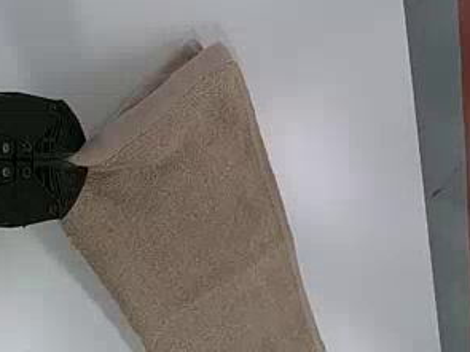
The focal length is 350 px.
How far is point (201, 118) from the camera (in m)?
0.283
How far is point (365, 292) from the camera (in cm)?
44.8
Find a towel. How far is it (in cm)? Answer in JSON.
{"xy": [176, 226], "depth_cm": 30.3}
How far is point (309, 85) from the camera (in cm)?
32.9
